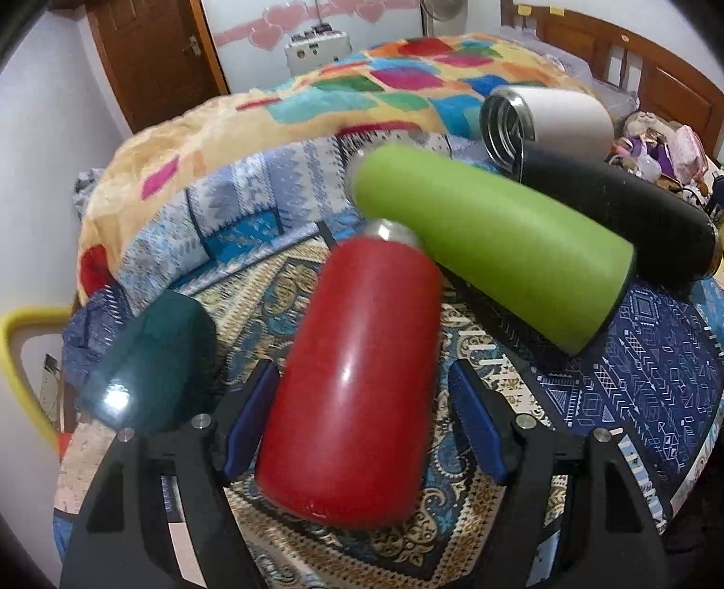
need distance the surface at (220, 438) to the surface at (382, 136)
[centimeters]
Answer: It comes to 42.8 centimeters.
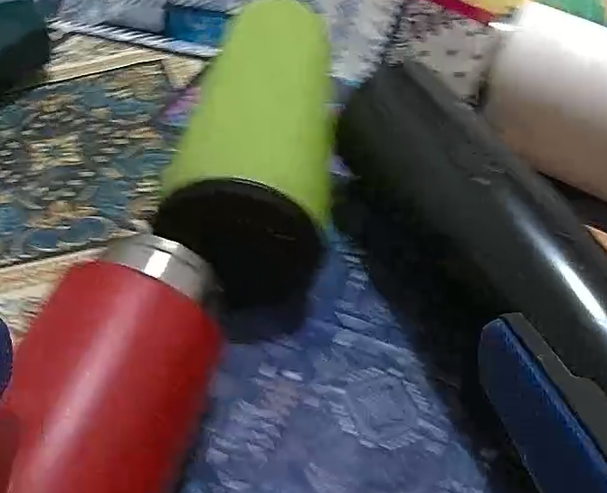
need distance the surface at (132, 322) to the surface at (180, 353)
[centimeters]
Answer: It comes to 1.6 centimeters.
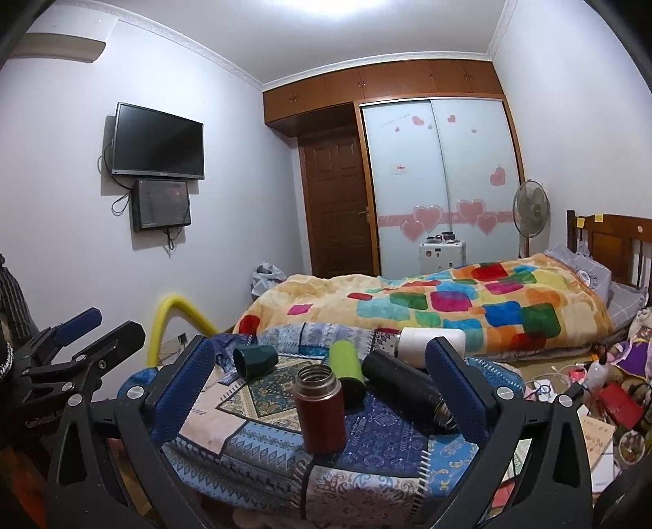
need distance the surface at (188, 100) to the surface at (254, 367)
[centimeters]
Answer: It comes to 188.4 centimeters.
